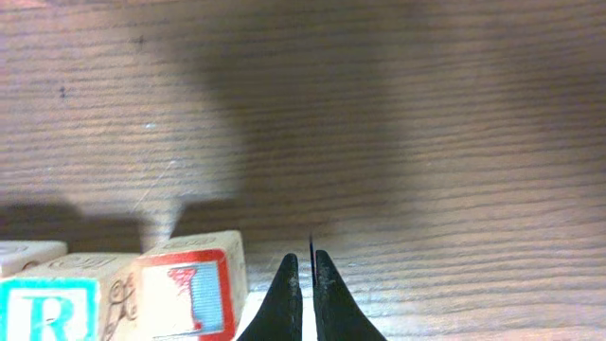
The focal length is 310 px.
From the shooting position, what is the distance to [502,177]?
13.1 cm

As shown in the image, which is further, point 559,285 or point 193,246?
point 559,285

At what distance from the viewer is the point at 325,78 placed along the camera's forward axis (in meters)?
0.129

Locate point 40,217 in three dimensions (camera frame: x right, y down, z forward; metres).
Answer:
(-0.105, 0.019, 0.123)

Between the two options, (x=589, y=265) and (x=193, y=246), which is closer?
(x=193, y=246)

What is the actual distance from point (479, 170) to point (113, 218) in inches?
6.10

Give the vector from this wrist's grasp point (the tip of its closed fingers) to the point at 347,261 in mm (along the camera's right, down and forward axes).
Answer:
(20, 4, 33)

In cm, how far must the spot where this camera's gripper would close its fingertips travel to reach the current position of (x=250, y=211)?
4.2

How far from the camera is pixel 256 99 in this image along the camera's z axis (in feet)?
0.420

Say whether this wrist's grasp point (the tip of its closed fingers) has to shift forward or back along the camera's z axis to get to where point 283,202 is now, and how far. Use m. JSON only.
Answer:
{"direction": "forward", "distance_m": 0.033}

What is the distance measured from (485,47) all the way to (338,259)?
0.111 meters

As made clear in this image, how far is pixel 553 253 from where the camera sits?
131 mm

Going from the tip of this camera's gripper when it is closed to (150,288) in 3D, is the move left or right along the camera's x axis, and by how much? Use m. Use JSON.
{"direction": "left", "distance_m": 0.046}

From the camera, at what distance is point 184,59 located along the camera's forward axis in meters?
0.127

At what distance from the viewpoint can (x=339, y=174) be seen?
5.07 inches

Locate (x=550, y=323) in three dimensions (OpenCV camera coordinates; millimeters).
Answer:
(108, 66, 131)

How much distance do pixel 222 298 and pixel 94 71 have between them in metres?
0.105

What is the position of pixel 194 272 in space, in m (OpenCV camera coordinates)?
(-0.033, 0.032, 0.096)

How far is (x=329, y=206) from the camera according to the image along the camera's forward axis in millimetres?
128

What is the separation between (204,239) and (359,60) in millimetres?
96

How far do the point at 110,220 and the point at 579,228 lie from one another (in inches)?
7.83

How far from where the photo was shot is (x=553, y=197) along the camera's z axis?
13.2 centimetres

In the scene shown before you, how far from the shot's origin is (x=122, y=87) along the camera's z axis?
0.413 feet

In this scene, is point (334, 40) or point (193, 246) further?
point (334, 40)

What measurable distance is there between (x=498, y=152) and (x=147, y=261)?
0.143 metres
